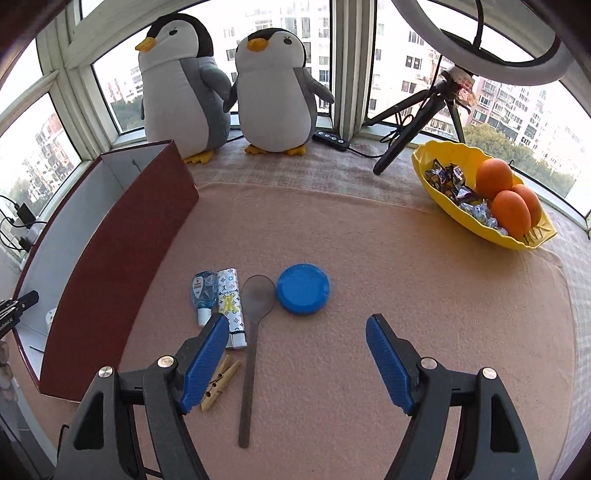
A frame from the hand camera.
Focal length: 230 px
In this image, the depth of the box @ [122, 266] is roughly 7in.
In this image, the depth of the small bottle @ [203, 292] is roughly 8in.
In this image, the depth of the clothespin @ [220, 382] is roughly 7in.
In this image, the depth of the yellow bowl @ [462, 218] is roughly 9in.
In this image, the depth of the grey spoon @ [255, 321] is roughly 8in.
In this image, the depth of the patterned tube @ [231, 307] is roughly 8in.
